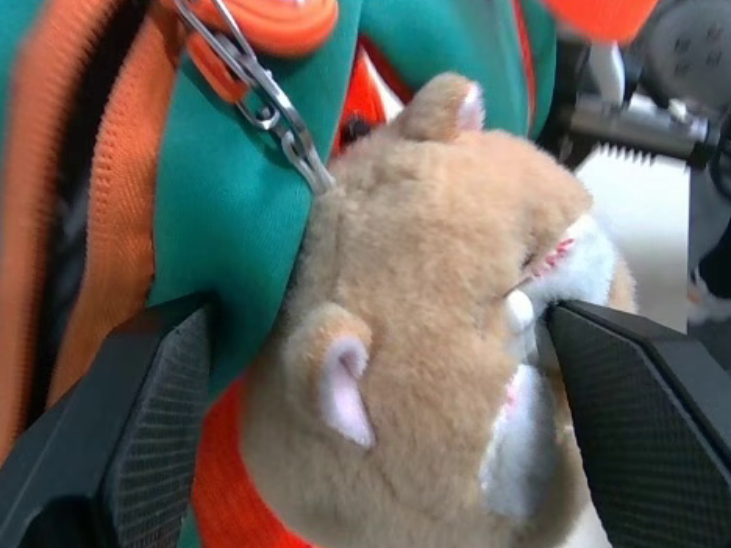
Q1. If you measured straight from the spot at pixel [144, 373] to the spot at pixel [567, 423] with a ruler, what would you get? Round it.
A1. The spot at pixel [567, 423] lies at a distance from the spot at pixel [144, 373] of about 6 cm.

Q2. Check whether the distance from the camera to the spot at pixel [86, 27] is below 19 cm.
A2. yes

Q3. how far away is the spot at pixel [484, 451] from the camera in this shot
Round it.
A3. Relative to the camera, the spot at pixel [484, 451] sits at a depth of 9 cm.

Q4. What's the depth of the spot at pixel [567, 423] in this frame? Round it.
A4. The distance between the lens and the spot at pixel [567, 423] is 10 cm.

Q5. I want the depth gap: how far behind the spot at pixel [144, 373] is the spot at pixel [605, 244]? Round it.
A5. The range offset of the spot at pixel [605, 244] beyond the spot at pixel [144, 373] is 4 cm.

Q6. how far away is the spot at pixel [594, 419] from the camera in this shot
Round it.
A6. In camera coordinates, the spot at pixel [594, 419] has a depth of 9 cm.

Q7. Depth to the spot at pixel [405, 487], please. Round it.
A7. From the lens, the spot at pixel [405, 487] is about 9 cm away.

